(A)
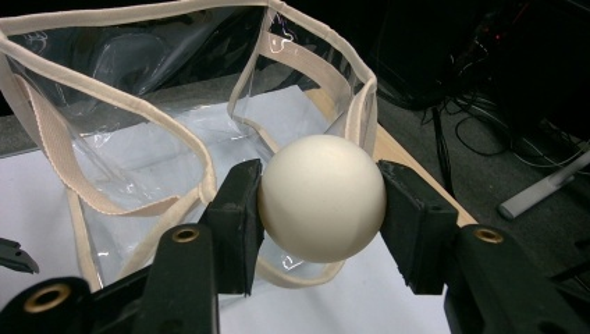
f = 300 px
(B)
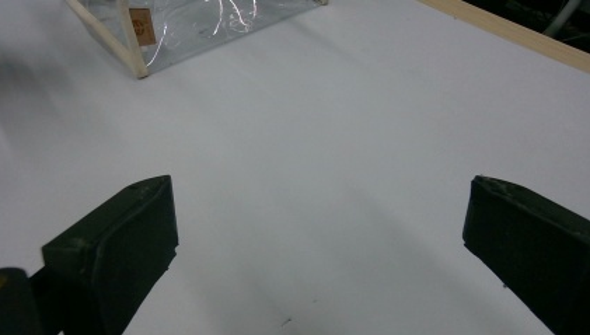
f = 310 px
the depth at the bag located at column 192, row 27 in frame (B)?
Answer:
13.5 inches
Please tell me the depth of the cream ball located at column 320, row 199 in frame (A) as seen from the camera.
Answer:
3.3 inches
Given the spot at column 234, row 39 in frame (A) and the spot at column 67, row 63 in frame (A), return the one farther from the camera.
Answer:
the spot at column 234, row 39 in frame (A)
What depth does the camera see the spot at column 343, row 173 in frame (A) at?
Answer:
3.4 inches
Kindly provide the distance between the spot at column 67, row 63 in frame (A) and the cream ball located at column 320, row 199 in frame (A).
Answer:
9.3 inches
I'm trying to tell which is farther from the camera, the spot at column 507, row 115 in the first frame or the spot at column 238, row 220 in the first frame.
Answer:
the spot at column 507, row 115 in the first frame
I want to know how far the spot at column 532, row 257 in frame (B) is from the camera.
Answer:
2.8 inches
